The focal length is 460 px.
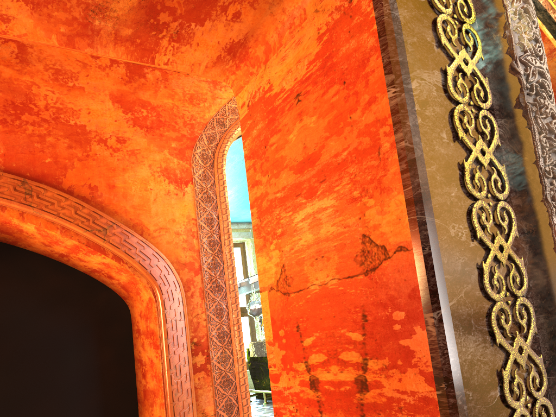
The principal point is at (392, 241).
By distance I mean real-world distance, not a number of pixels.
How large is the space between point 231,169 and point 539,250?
7.70 m

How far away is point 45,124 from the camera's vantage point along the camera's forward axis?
3549mm

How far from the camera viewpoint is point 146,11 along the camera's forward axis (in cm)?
173

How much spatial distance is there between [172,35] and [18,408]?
3523mm

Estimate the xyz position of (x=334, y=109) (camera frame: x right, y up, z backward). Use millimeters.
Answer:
(-210, 483, -1688)

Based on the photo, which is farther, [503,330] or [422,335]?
[503,330]

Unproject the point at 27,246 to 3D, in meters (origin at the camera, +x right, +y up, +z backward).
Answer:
(-3.04, -0.04, -3.89)

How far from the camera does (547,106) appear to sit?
1.79m

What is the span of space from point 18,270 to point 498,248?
4.21m

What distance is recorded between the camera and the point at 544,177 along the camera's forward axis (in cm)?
169

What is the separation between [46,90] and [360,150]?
3400 mm

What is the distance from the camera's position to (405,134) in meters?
1.43

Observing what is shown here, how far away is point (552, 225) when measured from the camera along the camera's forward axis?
1.66 meters

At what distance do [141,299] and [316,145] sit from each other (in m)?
3.03

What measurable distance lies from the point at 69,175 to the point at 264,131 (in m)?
2.42

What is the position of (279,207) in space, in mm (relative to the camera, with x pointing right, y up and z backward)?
(-478, 147, -2007)

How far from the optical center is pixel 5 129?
3.38 metres

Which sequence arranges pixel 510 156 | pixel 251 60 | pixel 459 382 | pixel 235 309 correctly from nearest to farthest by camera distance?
1. pixel 459 382
2. pixel 510 156
3. pixel 251 60
4. pixel 235 309

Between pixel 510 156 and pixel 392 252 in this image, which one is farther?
pixel 510 156

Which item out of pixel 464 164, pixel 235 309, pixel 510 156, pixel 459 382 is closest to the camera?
pixel 459 382

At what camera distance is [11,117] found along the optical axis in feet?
11.2

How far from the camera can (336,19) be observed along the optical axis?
5.45ft

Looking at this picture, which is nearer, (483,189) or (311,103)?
(483,189)
